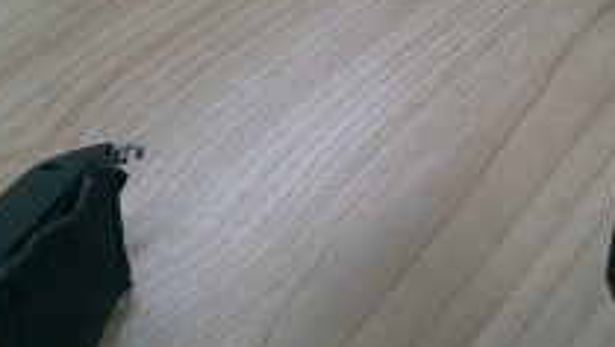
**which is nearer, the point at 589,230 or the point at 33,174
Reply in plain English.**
Comparing the point at 589,230 and the point at 33,174, the smaller distance from the camera belongs to the point at 33,174.

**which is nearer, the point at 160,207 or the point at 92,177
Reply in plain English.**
Comparing the point at 160,207 and the point at 92,177, the smaller distance from the camera belongs to the point at 92,177.

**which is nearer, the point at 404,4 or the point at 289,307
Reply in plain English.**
Comparing the point at 404,4 and the point at 289,307, the smaller distance from the camera belongs to the point at 289,307.

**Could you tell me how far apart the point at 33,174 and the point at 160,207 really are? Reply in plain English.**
The vector from the point at 33,174 to the point at 160,207 has a length of 3.3 centimeters.

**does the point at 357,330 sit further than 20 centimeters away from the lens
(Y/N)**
N

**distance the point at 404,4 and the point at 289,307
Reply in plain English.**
The actual distance between the point at 404,4 and the point at 289,307 is close to 7.5 centimeters.

